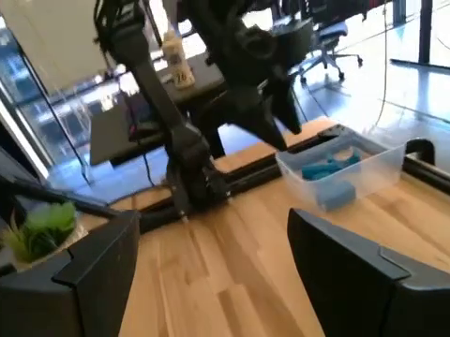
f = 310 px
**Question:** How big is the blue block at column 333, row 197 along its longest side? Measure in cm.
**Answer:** 7.3

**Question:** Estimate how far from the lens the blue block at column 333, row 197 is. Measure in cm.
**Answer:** 55.0

